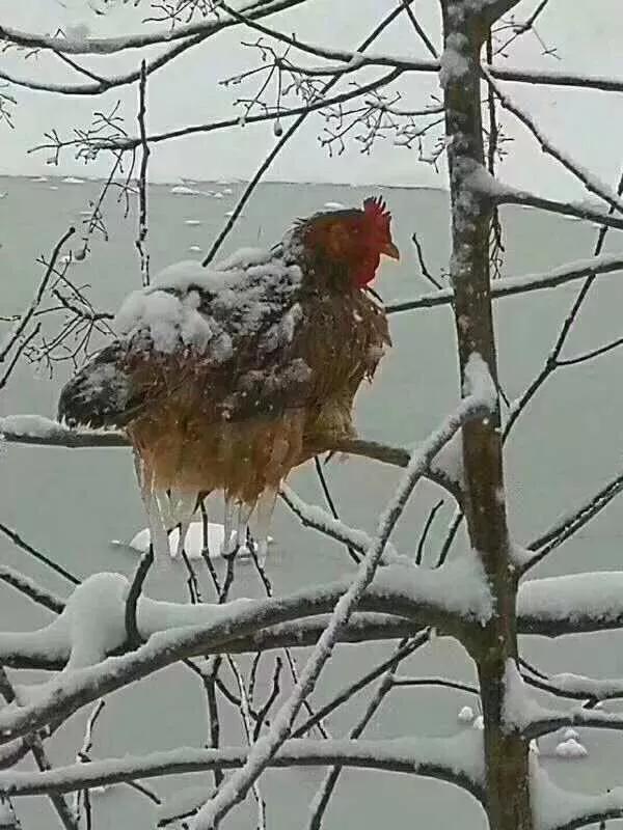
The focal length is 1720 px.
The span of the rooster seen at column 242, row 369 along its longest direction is 38 cm.
